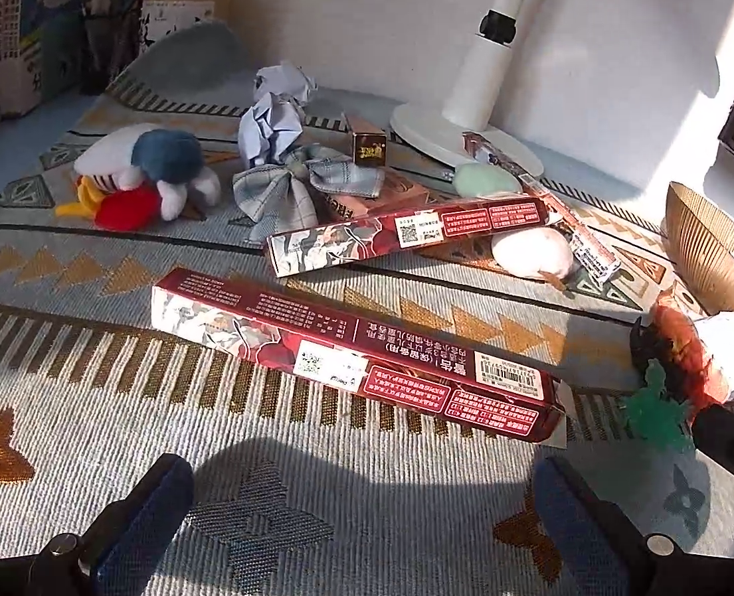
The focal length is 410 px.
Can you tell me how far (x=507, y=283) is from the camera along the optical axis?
0.23 m

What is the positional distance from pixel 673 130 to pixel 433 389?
57.9 cm

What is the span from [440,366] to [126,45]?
453 mm

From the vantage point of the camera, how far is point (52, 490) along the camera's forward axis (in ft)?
0.29

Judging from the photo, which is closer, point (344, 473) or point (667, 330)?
point (344, 473)

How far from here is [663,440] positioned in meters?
0.15

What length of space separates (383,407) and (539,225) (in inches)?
5.76

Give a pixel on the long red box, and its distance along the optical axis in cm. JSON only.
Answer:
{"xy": [351, 355], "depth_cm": 13.9}

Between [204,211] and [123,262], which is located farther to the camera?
[204,211]

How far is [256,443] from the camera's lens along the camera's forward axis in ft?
0.40

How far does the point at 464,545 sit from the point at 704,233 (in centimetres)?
32.2

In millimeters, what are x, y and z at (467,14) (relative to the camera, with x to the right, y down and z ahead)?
(112, -320, 367)

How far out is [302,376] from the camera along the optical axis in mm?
143

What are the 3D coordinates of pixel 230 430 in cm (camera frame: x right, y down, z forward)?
(-4.5, 4.3, 12.4)

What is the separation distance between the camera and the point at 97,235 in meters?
0.17

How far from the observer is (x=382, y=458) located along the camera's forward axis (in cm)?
13.0

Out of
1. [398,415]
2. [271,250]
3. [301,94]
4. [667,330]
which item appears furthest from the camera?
[301,94]

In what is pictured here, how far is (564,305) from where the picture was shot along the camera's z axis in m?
0.23
